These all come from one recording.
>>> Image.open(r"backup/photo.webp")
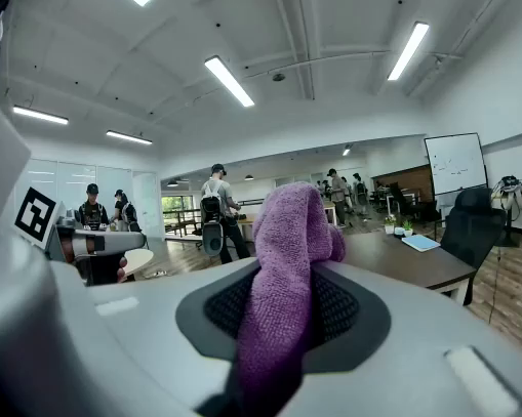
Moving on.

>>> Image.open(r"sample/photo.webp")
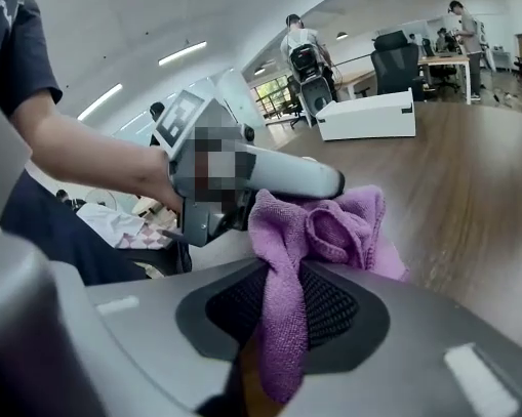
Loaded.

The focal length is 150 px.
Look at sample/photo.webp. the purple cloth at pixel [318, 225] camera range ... 0.11 metres
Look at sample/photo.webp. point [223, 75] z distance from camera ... 3.97 metres
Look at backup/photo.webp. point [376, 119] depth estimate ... 2.56 metres
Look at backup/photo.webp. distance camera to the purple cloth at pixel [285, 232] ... 0.10 metres
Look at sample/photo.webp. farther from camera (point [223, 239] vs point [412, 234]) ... Point [223, 239]
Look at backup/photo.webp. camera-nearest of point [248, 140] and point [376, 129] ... Point [376, 129]
